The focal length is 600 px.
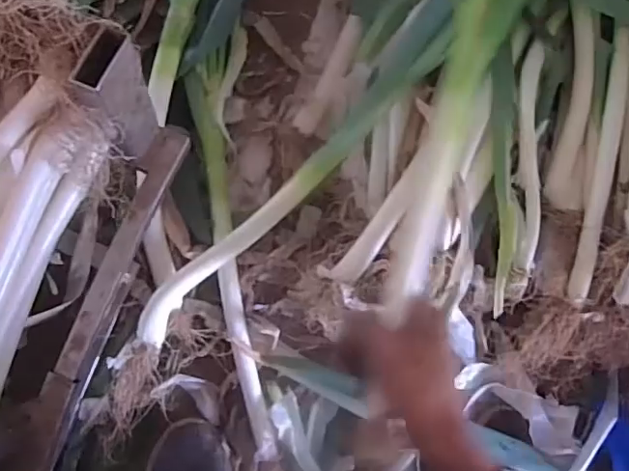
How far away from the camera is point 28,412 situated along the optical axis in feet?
1.417

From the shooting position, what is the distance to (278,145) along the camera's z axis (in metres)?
0.683

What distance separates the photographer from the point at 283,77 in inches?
28.10

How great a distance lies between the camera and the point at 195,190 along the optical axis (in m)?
0.655

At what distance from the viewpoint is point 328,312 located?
0.583m

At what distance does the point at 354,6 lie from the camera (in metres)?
0.693

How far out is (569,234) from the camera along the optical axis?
0.625 meters

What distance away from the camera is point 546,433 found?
0.671 meters
